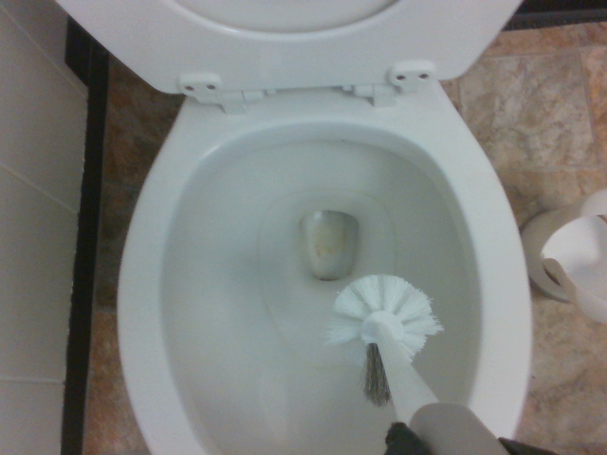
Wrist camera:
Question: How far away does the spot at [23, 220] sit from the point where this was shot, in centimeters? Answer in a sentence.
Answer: From the viewpoint of this photo, the spot at [23, 220] is 82.7 centimeters away.

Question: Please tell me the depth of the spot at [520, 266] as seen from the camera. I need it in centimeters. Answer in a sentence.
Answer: From where the picture was taken, the spot at [520, 266] is about 46.1 centimeters away.

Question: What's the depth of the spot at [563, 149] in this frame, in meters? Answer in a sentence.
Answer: The camera sees the spot at [563, 149] at a depth of 0.868 meters.

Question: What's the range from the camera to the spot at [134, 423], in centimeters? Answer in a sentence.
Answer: From the lens, the spot at [134, 423] is about 81.6 centimeters away.

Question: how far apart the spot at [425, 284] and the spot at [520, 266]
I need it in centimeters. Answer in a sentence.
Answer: From the spot at [425, 284] to the spot at [520, 266] it is 11.3 centimeters.

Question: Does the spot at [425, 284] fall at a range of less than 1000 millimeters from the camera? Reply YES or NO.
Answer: YES

